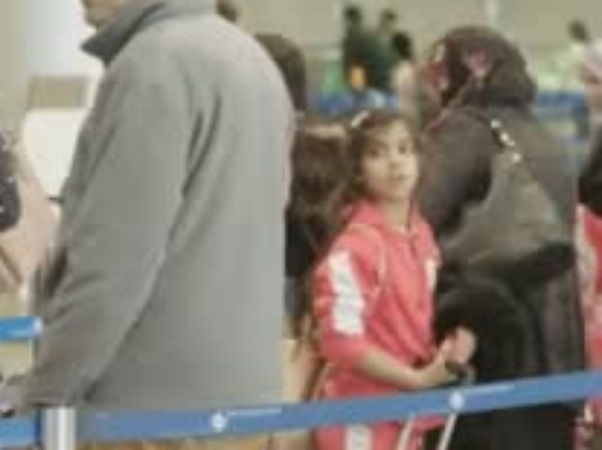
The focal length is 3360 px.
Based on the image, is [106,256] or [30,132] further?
[30,132]

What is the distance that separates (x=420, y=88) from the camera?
920 cm

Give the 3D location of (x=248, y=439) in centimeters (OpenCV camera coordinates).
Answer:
(-9, 37, 582)

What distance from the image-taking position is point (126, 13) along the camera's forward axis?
5.76m

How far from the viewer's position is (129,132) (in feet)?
18.4

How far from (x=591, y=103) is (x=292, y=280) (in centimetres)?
96

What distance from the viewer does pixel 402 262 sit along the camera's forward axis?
812cm

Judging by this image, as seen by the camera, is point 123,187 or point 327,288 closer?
point 123,187

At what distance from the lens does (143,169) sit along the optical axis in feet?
18.3

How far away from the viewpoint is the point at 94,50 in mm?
5844

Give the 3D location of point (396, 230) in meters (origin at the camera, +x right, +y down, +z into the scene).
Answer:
(0.23, 0.01, 8.14)

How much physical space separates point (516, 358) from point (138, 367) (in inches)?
97.2

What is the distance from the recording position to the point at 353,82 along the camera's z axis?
108ft

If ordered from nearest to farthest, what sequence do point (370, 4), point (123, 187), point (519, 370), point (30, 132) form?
point (123, 187) → point (519, 370) → point (30, 132) → point (370, 4)

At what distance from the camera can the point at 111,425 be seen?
18.6ft

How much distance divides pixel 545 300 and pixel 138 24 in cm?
251

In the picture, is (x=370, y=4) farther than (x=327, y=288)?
Yes

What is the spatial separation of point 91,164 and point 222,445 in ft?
1.78

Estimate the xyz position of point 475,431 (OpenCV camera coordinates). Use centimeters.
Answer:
(43, 50, 821)

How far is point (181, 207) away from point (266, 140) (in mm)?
196

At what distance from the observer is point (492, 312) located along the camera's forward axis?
805 centimetres

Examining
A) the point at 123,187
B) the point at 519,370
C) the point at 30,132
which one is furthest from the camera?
the point at 30,132

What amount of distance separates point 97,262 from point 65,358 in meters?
0.18
